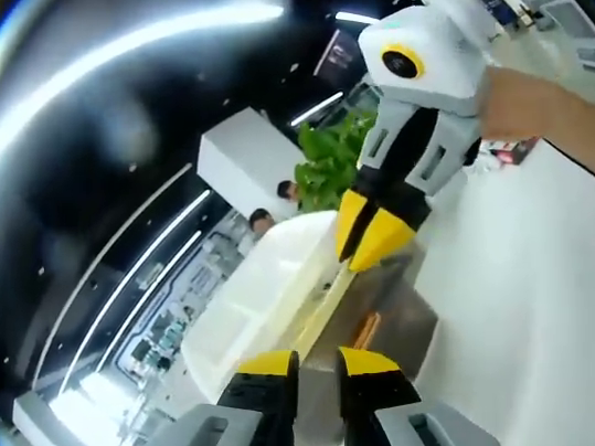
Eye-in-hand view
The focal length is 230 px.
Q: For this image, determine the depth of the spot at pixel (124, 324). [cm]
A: 381.5 cm
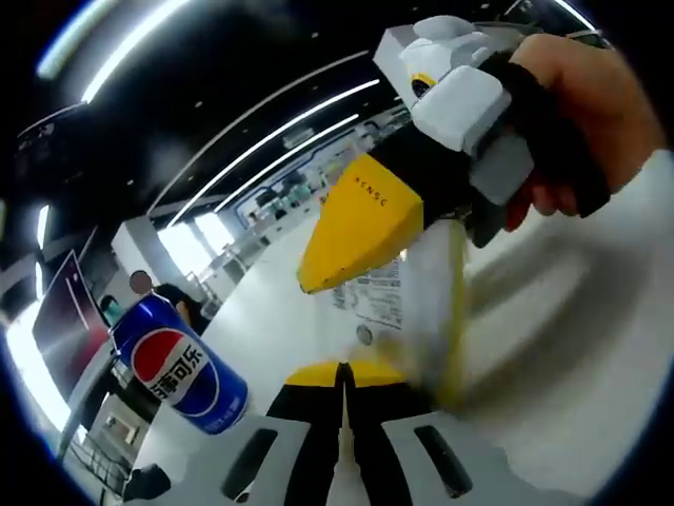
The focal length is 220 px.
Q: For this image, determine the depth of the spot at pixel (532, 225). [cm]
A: 13.0 cm
